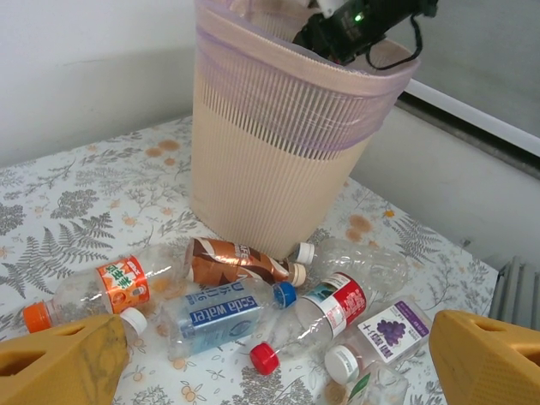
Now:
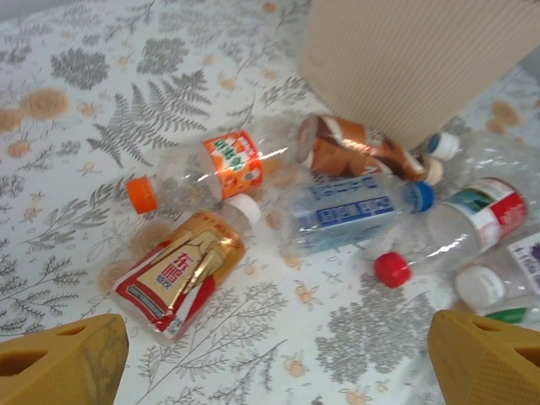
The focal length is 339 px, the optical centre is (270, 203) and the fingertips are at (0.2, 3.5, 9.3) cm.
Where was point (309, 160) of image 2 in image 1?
[190, 274]
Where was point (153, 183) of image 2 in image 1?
[49, 307]
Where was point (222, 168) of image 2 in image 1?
[111, 287]
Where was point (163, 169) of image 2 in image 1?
[60, 293]
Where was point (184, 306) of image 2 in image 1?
out of view
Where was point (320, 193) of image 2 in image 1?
[194, 299]
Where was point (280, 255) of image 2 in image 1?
[168, 360]
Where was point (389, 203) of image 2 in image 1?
[253, 301]
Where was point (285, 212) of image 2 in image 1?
[168, 319]
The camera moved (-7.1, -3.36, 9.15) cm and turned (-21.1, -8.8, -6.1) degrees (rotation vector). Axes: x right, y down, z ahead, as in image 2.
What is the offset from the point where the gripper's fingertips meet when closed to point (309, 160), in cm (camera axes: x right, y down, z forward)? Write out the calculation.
Same point in image 1: (190, 274)
Lens distortion: small
Corrected for the turn = (190, 274) rotated by (21.1, 8.8, 6.1) degrees = (244, 142)
Disparity in x = 244 - 309 = -65 px
Pixels from centre = 244 - 270 = -26 px
Depth = (focal length · move right - pixels from centre · move ahead) / disparity = (339 · (-7.1) - (-26) · 9.15) / (-65) = (-2406.9 - (-237.9)) / (-65) = -2169 / (-65) = 33.4 cm
Right of the camera = (x - centre x) · depth / focal length = (309 - 270) · 33.4 / 339 = 3.8 cm
Down from the camera = (y - centre y) · depth / focal length = (160 - 203) · 33.4 / 339 = -4.2 cm
From the fingertips = (right, down, depth) - fingertips = (3.8, -4.2, 33.4) - (0.2, 3.5, 9.3) = (3.6, -7.7, 24.1) cm
Between the fingers? no
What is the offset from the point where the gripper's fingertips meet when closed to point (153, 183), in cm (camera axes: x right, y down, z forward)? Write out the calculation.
Same point in image 1: (49, 307)
Lens distortion: small, but the shift is too small to rely on once the turn is undone
Depth ≈ 29.0 cm
Right of the camera = (x - centre x) · depth / focal length = (153 - 270) · 29.0 / 339 = -10.0 cm
Down from the camera = (y - centre y) · depth / focal length = (183 - 203) · 29.0 / 339 = -1.7 cm
From the fingertips = (right, down, depth) - fingertips = (-10.0, -1.7, 29.0) - (0.2, 3.5, 9.3) = (-10.2, -5.2, 19.7) cm
Between the fingers? no
